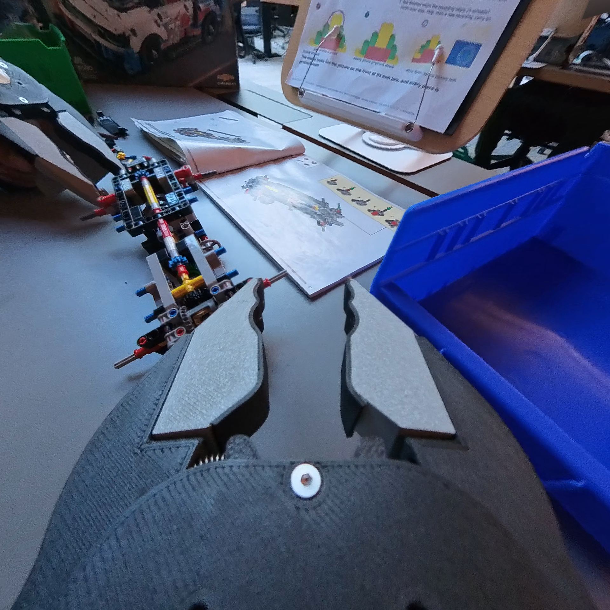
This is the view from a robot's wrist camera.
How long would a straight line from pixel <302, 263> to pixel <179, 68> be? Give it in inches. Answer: 28.7
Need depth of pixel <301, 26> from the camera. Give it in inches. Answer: 16.0
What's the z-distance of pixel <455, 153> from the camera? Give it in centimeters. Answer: 161.6
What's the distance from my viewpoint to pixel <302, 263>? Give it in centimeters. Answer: 26.2
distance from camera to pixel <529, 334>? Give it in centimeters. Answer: 22.4
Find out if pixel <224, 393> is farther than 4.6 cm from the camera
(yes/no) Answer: Yes
